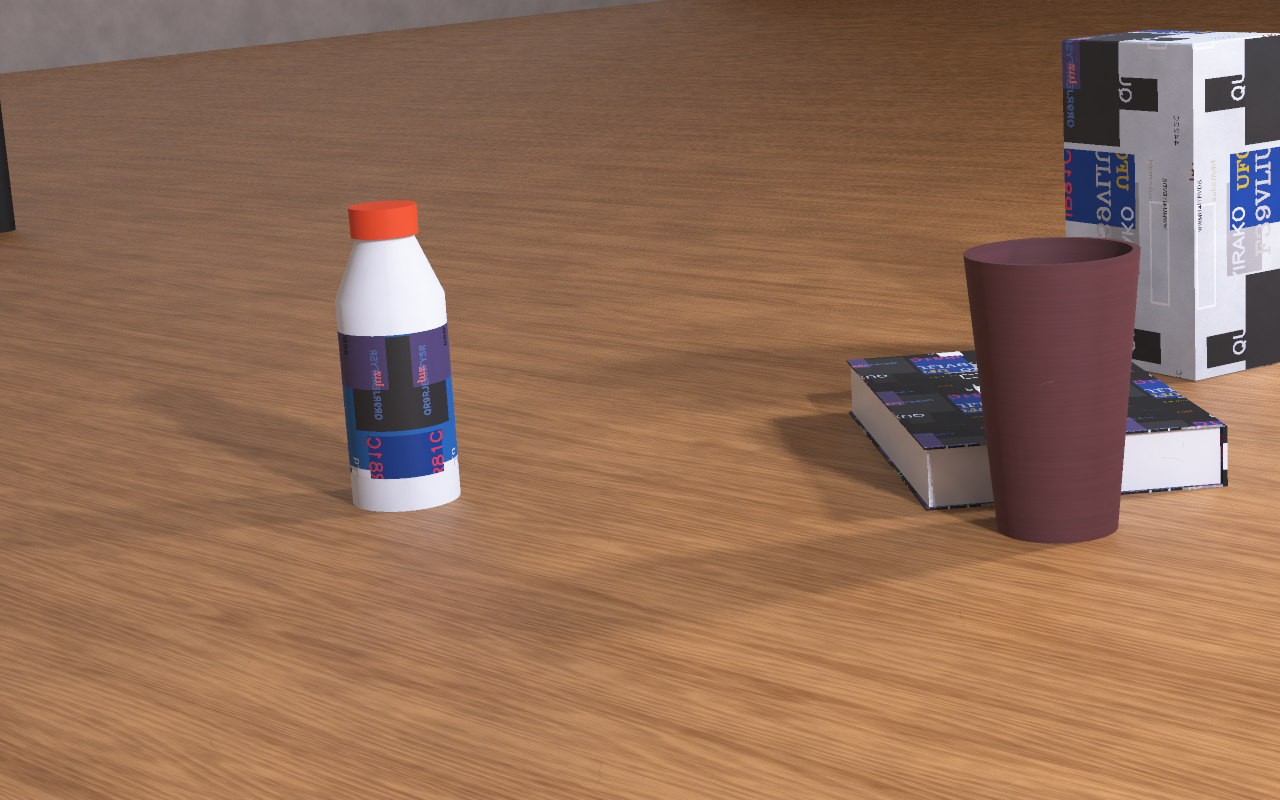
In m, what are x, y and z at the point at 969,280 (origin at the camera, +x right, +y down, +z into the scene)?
(0.130, -0.047, 0.906)

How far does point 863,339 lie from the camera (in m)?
1.333

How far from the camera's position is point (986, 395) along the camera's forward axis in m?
0.913

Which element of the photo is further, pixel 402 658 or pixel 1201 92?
pixel 1201 92

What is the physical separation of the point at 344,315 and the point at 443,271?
0.666m

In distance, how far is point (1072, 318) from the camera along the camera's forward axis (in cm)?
88.1

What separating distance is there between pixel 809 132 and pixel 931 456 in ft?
4.936

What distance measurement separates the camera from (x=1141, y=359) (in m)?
1.204

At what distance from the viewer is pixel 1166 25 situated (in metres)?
3.659

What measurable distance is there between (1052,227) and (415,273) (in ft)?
2.644

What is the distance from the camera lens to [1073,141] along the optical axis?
4.004 feet

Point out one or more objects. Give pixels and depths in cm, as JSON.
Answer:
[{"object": "bottle", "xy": [395, 365], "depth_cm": 100.4}, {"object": "box", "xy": [1182, 187], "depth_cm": 115.8}]

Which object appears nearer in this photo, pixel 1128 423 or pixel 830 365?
pixel 1128 423

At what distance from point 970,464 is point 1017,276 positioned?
11.4cm

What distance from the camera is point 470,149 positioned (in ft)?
8.123

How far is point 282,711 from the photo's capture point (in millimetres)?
774

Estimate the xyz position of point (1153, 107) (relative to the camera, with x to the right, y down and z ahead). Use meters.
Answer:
(0.260, -0.148, 1.166)

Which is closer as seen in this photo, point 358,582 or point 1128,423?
point 358,582
